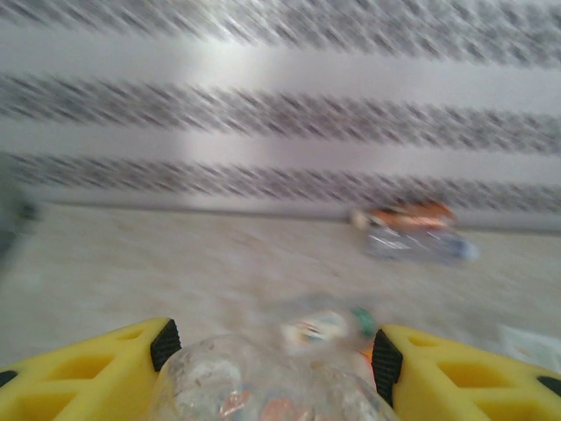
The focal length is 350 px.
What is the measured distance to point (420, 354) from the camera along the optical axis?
0.236 ft

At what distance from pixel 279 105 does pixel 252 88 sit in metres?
0.04

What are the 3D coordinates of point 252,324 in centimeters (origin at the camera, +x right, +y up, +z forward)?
(-3.3, -15.9, 49.6)

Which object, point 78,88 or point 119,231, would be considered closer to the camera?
point 78,88

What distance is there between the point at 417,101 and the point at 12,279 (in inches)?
25.34

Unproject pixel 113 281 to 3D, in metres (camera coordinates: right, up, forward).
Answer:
(-0.245, -0.104, 0.521)

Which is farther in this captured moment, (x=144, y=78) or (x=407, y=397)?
(x=144, y=78)

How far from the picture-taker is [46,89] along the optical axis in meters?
0.46

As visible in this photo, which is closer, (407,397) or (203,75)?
(407,397)

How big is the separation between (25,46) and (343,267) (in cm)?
53.5

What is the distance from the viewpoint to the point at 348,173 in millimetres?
575

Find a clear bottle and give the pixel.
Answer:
(263, 390)

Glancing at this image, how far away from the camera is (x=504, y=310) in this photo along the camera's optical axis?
54.5cm

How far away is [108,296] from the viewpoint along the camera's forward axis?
0.51 m

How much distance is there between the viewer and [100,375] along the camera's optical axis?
0.202 feet

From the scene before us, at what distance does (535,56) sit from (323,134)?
28.2 cm

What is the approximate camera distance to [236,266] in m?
0.56

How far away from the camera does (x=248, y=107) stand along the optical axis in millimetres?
483
